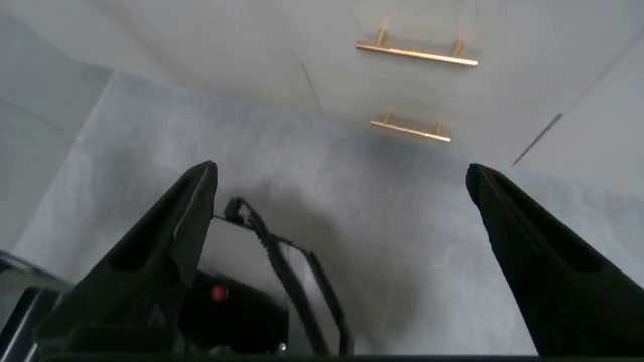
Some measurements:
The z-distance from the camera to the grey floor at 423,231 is 72 centimeters.
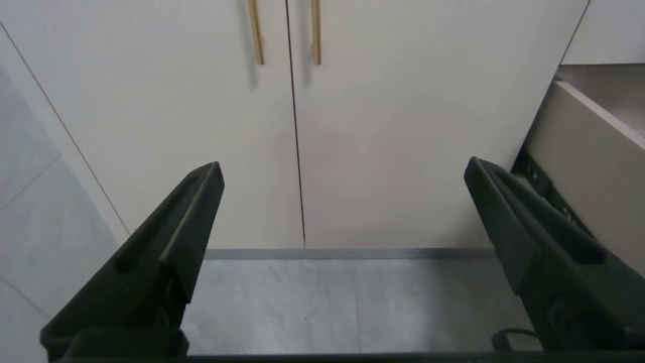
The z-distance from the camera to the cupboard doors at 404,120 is 53 centimeters.
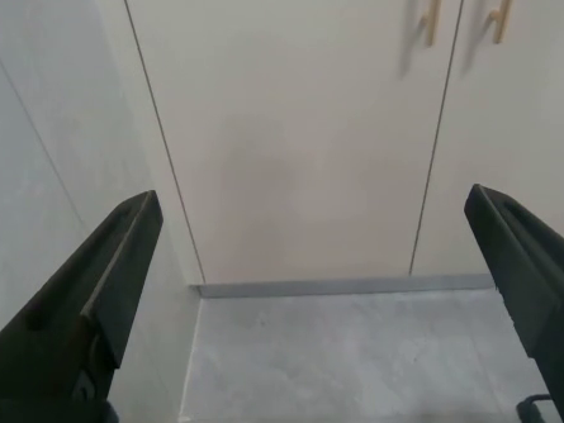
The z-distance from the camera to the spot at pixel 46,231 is 36 centimeters.
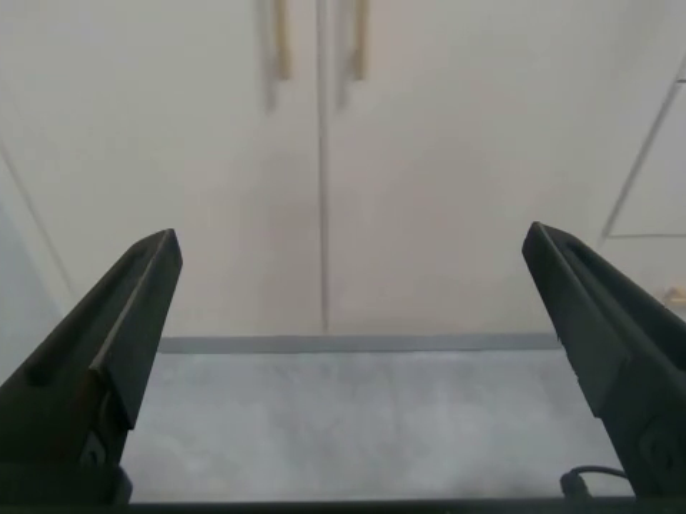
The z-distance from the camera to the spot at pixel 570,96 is 53 centimeters.
